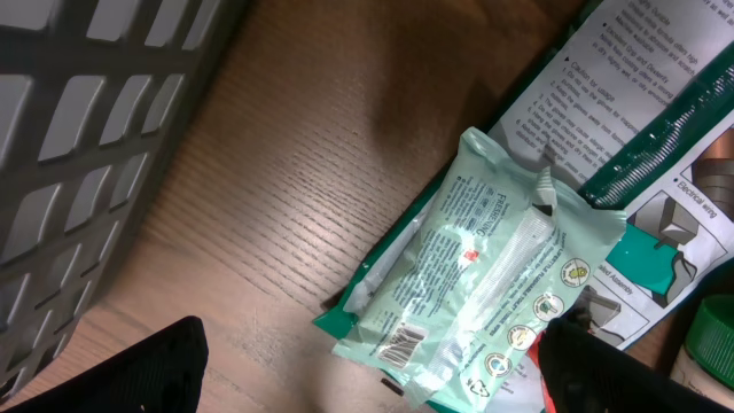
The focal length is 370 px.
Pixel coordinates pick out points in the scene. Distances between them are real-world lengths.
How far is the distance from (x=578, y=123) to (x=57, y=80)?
0.604 ft

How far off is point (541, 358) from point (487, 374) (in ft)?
0.308

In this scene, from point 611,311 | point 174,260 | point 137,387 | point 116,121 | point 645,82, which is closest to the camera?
point 137,387

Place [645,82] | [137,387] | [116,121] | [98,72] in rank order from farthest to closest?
[645,82] > [116,121] > [98,72] > [137,387]

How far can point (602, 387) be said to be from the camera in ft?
0.234

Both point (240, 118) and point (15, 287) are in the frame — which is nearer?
point (15, 287)

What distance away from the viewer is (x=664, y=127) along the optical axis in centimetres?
15.8

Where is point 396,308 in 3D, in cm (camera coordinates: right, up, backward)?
(1.2, -4.8, -17.7)

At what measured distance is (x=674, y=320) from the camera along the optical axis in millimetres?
194

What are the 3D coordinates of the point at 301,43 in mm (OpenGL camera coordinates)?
(-34, 81, -182)

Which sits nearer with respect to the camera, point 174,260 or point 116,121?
point 116,121

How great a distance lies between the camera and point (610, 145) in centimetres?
16.4

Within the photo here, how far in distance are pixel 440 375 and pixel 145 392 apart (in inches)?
5.61

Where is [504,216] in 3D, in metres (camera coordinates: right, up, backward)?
(0.057, -0.004, -0.157)

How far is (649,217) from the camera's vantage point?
167mm

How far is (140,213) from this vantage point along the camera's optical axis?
20.6cm

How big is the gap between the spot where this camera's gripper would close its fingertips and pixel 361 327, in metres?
0.093

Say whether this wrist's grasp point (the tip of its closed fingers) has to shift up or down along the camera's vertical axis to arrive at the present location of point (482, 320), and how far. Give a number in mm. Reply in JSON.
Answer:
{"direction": "down", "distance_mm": 19}

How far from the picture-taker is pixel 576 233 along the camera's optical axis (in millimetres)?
157

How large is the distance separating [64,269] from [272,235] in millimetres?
93

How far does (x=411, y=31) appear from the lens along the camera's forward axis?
0.571 ft

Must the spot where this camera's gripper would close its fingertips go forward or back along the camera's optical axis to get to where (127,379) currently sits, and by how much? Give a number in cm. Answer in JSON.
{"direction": "back", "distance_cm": 2.7}

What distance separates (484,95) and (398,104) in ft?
0.135

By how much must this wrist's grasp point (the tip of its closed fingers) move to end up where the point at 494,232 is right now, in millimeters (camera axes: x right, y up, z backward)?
(54, 23, -64)

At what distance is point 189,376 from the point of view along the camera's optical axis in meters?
0.093

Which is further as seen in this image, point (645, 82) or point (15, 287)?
point (645, 82)
